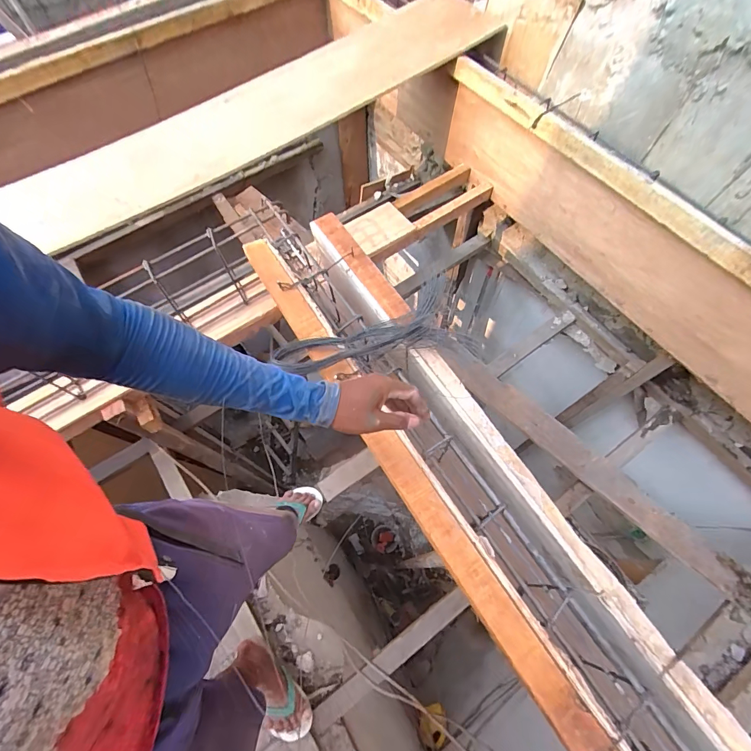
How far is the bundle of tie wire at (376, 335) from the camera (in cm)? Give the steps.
Edge pixels: (270, 362), (445, 283)
Actual size ≈ 39.0 cm
Size in pixels = √((445 - 270)² + (362 - 283)²) = 192 px
Focal length ≈ 380 px
Depth = focal length × actual size / size in pixels = 380 × 39.0 / 192 = 77.2 cm
